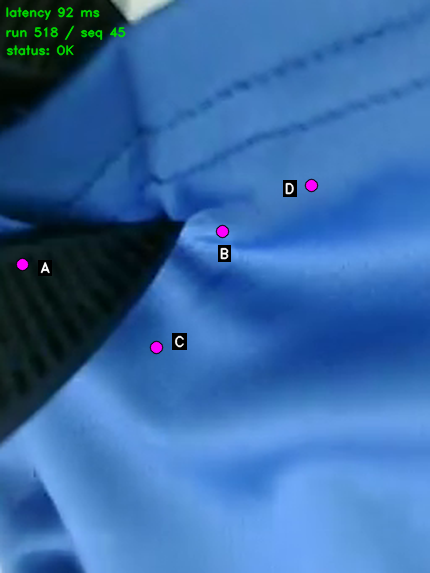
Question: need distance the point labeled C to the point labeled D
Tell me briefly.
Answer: Around 4.3 cm.

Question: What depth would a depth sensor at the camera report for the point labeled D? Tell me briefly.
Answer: Roughly 12.5 cm.

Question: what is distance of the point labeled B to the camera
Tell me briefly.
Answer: 13.2 cm.

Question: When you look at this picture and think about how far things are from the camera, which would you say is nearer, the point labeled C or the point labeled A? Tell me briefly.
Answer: The point labeled A is in front.

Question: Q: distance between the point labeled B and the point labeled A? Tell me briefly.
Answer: Looks like 4.6 cm.

